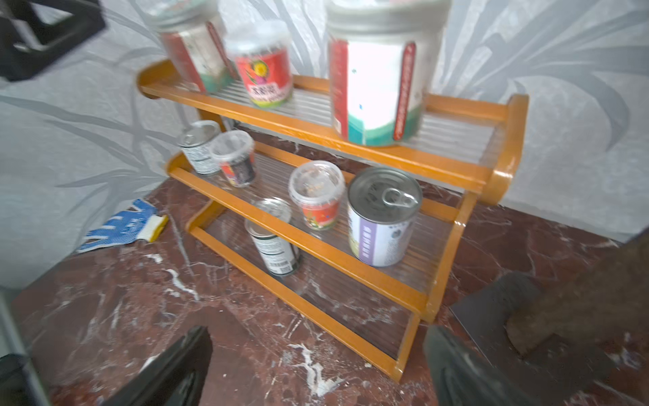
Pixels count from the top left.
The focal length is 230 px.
**The jar at pixel (258, 45): how far in front of the fingers, along the direction the hand points?**
7.7 inches

**pointing at the jar at pixel (258, 45): required horizontal and vertical move**
2.3 inches left and 4.6 inches up

